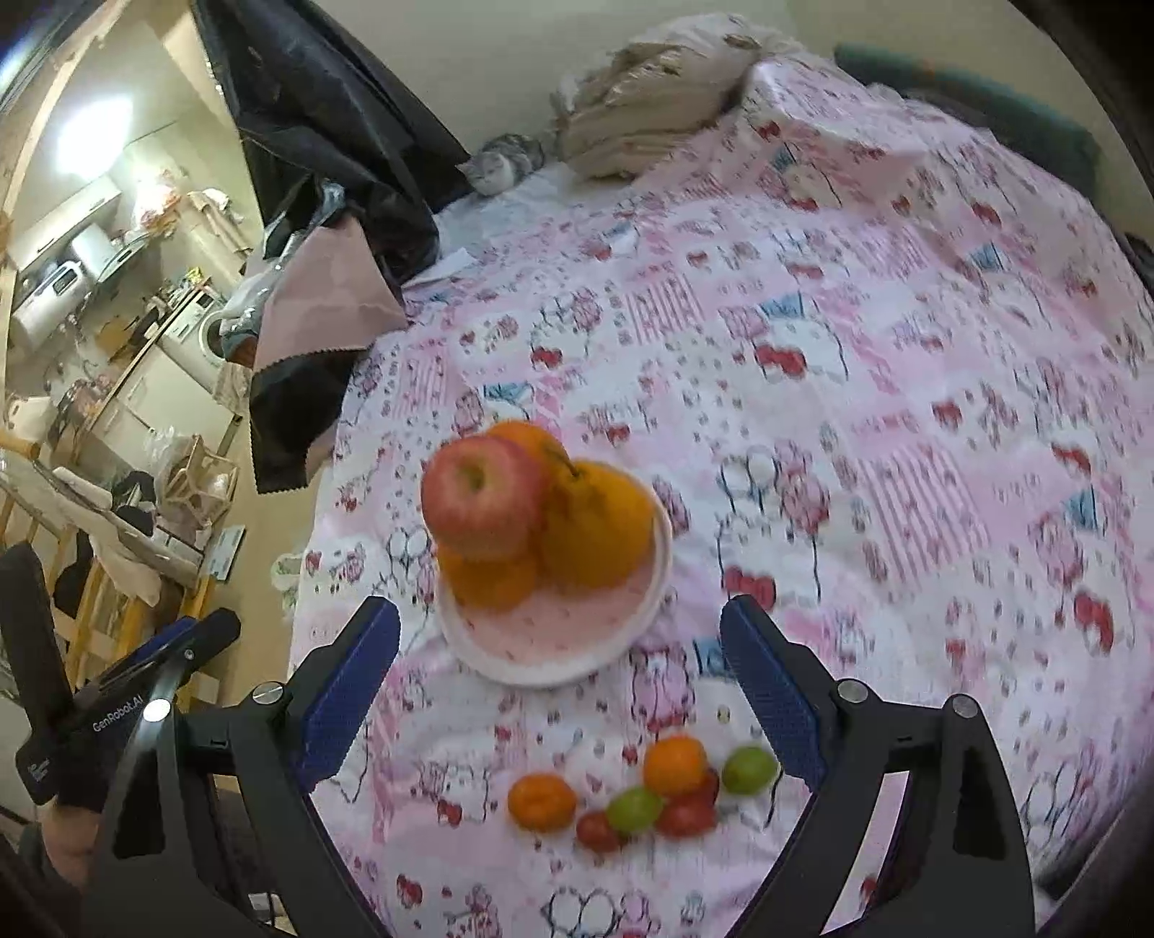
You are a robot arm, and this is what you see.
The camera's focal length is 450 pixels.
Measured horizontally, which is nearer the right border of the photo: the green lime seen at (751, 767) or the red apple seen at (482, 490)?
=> The green lime
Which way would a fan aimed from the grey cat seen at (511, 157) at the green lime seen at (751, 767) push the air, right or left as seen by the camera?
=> Right
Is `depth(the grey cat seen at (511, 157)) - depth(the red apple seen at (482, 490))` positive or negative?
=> Positive
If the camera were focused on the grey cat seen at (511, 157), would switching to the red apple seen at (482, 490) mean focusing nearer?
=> Yes
